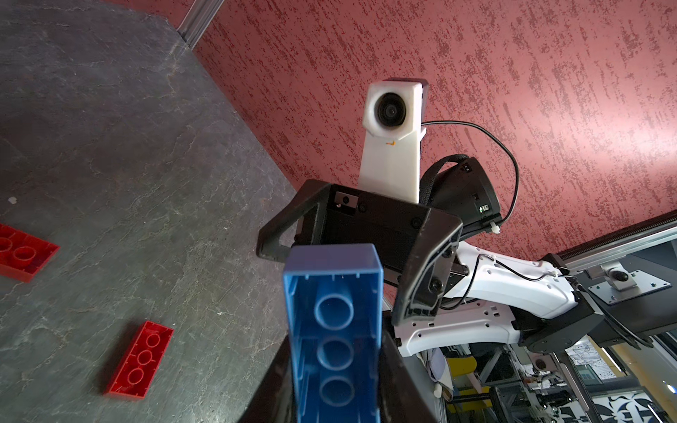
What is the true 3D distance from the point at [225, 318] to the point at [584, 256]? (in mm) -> 837
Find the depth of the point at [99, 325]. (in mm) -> 251
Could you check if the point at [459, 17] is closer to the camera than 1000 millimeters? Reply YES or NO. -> YES
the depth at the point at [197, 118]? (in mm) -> 495
